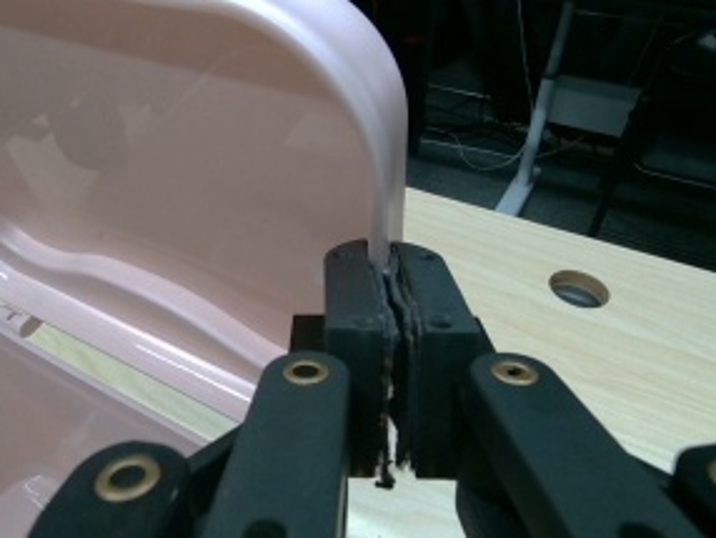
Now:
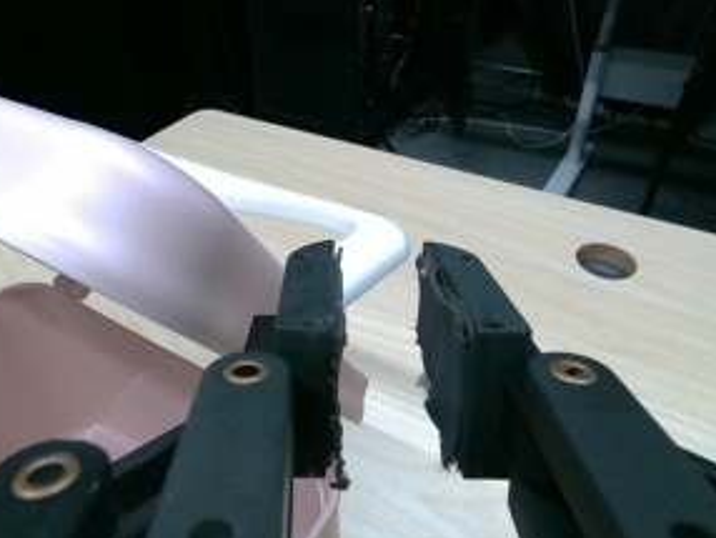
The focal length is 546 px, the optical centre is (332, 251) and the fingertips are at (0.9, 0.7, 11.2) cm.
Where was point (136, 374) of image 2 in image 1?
[84, 418]
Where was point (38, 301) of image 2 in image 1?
out of view
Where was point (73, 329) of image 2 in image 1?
[12, 369]
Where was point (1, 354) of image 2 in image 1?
out of view
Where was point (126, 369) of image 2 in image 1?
[72, 413]
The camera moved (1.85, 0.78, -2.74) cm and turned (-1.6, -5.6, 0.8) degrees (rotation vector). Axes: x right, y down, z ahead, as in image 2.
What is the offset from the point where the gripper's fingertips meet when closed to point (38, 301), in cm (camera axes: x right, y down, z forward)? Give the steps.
In image 1: out of view, so can't triangulate
Depth by eye ≈ 29.1 cm
Right of the camera = (x − centre x) × depth / focal length = (38 − 332) × 29.1 / 546 = -15.7 cm
Down from the camera = (y − centre y) × depth / focal length = (301 − 251) × 29.1 / 546 = 2.7 cm
Offset = (right, down, depth) − fingertips = (-15.7, 2.7, 29.1) − (0.9, 0.7, 11.2) = (-16.6, 2.0, 17.9) cm
Between the fingers? no
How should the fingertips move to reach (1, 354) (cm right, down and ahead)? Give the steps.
In image 1: out of view, so can't triangulate
Depth by eye ≈ 29.5 cm
Right of the camera = (x − centre x) × depth / focal length = (1 − 332) × 29.5 / 546 = -17.9 cm
Down from the camera = (y − centre y) × depth / focal length = (354 − 251) × 29.5 / 546 = 5.6 cm
Offset = (right, down, depth) − fingertips = (-17.9, 5.6, 29.5) − (0.9, 0.7, 11.2) = (-18.8, 4.9, 18.3) cm
Between the fingers? no
